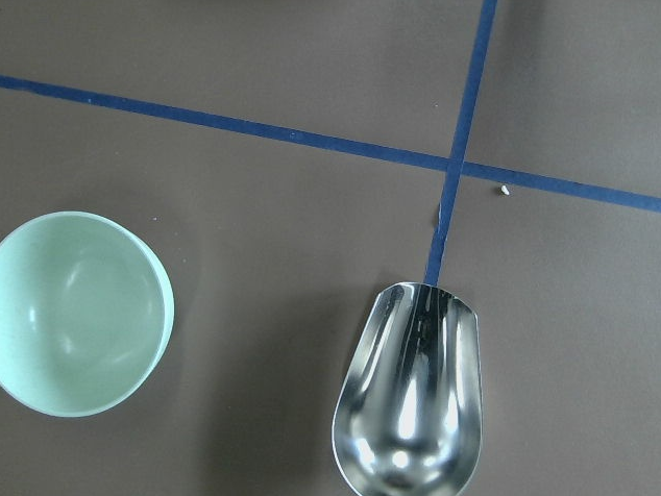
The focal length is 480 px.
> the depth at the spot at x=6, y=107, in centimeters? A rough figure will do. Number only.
38
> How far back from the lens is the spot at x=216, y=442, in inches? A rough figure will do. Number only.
14
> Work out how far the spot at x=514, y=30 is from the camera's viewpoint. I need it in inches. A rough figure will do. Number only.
14
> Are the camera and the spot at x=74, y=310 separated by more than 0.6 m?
No
